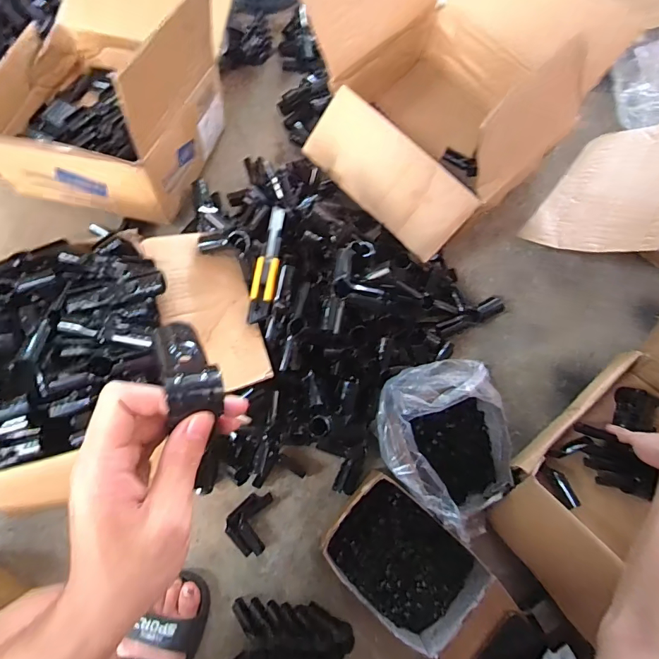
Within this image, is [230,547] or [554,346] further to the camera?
[554,346]

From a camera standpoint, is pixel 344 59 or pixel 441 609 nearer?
pixel 441 609

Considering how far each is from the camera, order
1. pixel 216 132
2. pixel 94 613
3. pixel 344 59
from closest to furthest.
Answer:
pixel 94 613 < pixel 344 59 < pixel 216 132

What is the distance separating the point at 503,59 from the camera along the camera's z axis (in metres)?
0.835

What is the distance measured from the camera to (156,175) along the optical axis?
27.16 inches

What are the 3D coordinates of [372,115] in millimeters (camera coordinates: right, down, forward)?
(73, -364, 730)

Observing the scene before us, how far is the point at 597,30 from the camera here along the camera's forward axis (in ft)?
2.384

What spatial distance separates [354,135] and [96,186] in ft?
1.438

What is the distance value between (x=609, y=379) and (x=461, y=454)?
250mm

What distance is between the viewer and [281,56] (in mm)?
936

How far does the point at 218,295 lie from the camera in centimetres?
67.5

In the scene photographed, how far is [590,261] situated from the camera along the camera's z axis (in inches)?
31.83

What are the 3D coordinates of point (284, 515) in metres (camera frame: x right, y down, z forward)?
(-0.072, 0.298, 0.687)

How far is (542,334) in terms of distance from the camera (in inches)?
30.81

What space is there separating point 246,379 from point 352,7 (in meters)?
0.615

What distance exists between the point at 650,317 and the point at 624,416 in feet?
0.970

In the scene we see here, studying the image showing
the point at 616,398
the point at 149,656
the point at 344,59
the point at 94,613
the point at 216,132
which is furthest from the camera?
the point at 216,132

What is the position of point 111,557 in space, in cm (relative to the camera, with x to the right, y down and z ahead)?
(-11.0, 11.5, 21.7)

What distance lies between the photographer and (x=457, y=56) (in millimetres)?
878

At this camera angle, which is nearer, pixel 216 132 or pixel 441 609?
pixel 441 609

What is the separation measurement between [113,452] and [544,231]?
2.768 feet

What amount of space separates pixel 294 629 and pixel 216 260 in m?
0.568

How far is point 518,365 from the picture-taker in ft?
2.536
